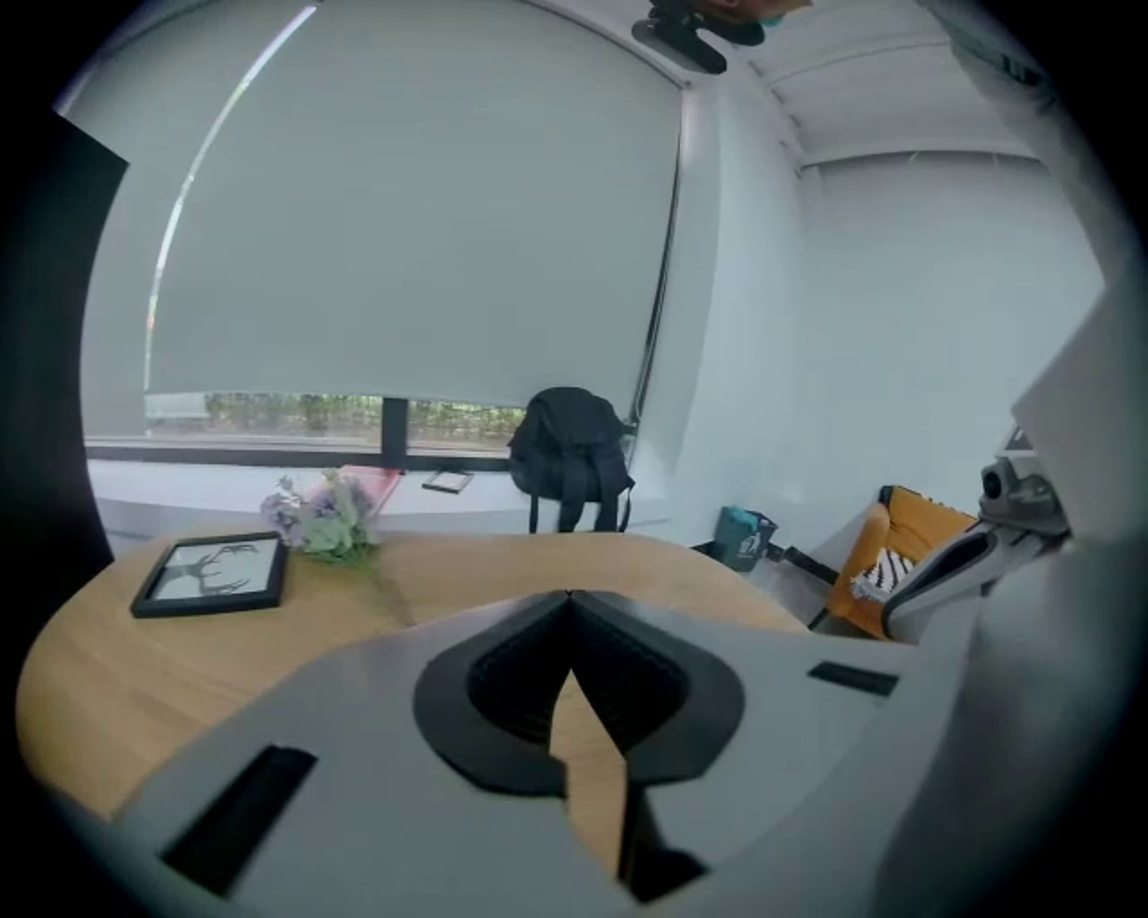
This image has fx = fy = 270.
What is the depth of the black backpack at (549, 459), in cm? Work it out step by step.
True size: about 37.0 cm
Opposite edges: (508, 460), (625, 458)
Size in the image = sqrt((625 - 508)^2 + (460 - 458)^2) = 117 px
Depth = focal length * true size / size in the image = 270 * 37.0 / 117 = 85.4 cm
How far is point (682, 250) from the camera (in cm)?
90.2
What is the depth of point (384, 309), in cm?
57.8
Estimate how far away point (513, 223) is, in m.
0.66
